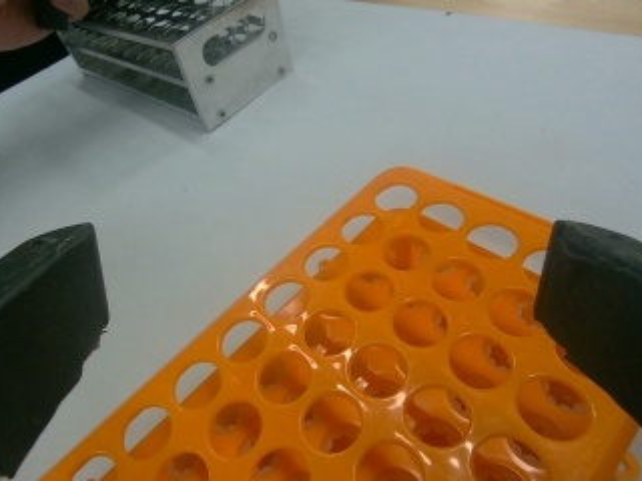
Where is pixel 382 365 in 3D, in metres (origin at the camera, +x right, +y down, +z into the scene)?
(0.020, 0.042, 0.147)

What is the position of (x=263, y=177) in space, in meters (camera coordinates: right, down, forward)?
(-0.040, -0.043, 0.297)

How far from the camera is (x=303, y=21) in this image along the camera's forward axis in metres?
0.45

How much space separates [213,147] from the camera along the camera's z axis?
33.1cm

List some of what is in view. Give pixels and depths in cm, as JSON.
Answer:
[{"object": "orange rack", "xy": [386, 339], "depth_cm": 14.9}, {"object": "metal rack", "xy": [195, 61], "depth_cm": 31.0}]

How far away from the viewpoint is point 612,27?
0.37m

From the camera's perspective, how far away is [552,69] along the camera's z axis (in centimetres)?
31.6

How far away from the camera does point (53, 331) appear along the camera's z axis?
0.07 m

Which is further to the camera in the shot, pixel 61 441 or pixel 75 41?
pixel 75 41

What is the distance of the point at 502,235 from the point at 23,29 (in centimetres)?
37.0

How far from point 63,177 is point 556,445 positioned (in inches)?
14.64

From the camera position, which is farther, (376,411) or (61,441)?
(61,441)

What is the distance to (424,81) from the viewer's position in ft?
1.10

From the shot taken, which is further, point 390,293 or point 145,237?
point 145,237

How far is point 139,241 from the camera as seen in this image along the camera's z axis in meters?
0.28

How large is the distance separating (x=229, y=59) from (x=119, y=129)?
0.413ft

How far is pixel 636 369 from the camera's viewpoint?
7.1cm

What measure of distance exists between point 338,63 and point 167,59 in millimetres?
144
